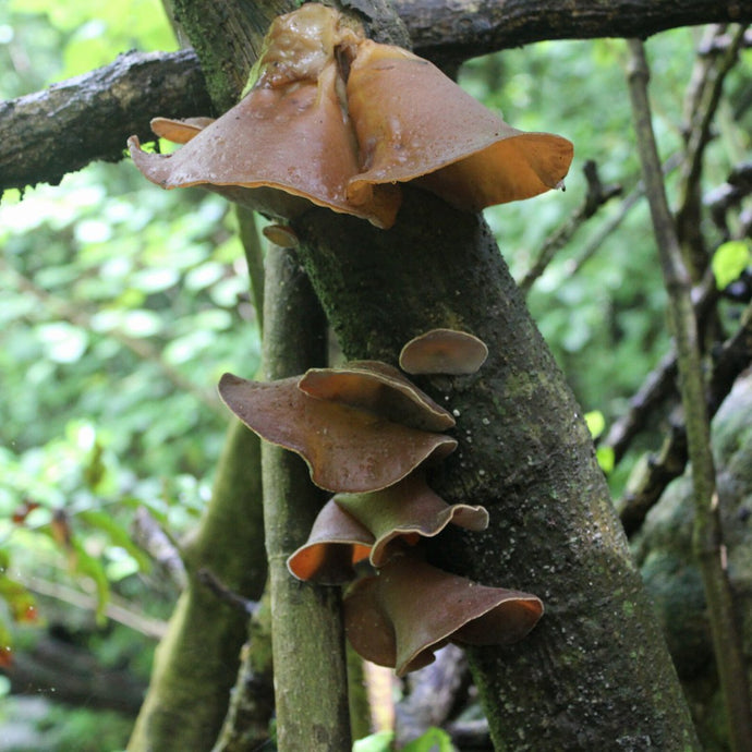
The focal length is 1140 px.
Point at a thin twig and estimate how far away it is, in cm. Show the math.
Position in the image: (700, 142)
Edge pixels: (689, 270), (717, 26)
Apparent span = √((717 − 689)² + (270 − 26)²) = 246 px
Actual span ≈ 10.5 cm
Distance = focal length × actual span ÷ apparent span = 1140 × 10.5 ÷ 246 = 48.7 cm
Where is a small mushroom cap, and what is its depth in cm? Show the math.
Position in the image: (332, 435)
Edge pixels: (219, 393), (444, 457)
Apparent span = √((444 − 219)² + (457 − 393)²) = 234 px
Actual span ≈ 5.4 cm
Distance = focal length × actual span ÷ apparent span = 1140 × 5.4 ÷ 234 = 26.3 cm
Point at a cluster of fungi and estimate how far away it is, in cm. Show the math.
Position in the image: (383, 499)
Edge pixels: (334, 368), (438, 646)
Apparent span = √((438 − 334)² + (646 − 368)²) = 297 px
Actual span ≈ 6.9 cm
Distance = focal length × actual span ÷ apparent span = 1140 × 6.9 ÷ 297 = 26.5 cm
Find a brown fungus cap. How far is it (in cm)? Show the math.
Position in the image: (281, 131)
Edge pixels: (222, 194), (358, 37)
Apparent span = √((358 − 222)² + (194 − 37)²) = 208 px
Actual span ≈ 4.6 cm
Distance = focal length × actual span ÷ apparent span = 1140 × 4.6 ÷ 208 = 25.2 cm
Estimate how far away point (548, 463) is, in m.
0.266
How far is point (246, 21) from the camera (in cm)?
28.0
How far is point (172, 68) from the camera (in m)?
0.306
